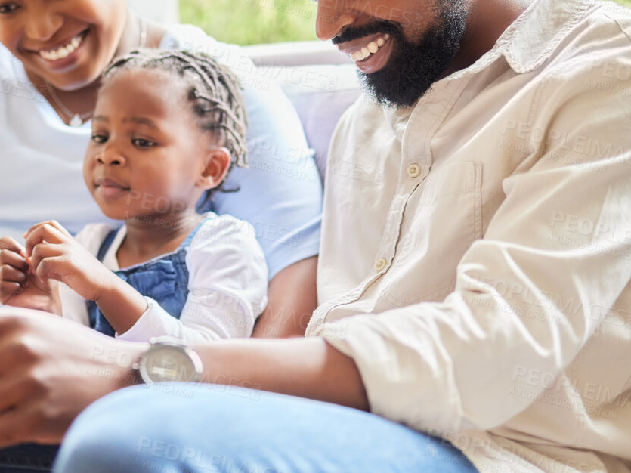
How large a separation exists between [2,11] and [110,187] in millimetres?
440

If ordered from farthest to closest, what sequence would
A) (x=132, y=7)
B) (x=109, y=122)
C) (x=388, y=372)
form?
1. (x=132, y=7)
2. (x=109, y=122)
3. (x=388, y=372)

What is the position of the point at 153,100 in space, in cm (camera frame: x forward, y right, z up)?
(136, -24, 20)

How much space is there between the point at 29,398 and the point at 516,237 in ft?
1.50

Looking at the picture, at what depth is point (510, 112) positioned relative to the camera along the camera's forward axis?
0.99 m

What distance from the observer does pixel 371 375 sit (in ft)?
2.67

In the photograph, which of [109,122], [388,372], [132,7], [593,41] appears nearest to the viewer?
[388,372]

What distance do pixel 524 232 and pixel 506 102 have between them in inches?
9.0

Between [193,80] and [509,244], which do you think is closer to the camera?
[509,244]

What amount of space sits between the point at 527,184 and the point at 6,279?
2.25 feet

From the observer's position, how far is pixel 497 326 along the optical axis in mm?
812

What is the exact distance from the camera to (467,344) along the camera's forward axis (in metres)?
0.80

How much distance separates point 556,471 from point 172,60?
846 mm

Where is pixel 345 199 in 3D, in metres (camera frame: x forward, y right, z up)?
(1.24, 0.04, 0.05)

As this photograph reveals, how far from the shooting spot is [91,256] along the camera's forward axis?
126 centimetres

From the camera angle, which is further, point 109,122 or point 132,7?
point 132,7

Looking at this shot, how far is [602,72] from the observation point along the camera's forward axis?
0.95 metres

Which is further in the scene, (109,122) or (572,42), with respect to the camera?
(109,122)

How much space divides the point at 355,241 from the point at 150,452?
59 centimetres

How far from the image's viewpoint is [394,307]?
1021 mm

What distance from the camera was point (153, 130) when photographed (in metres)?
1.35

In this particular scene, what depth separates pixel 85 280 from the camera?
1.15 meters

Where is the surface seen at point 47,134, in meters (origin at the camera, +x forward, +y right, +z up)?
(1.55, -0.46, 0.18)
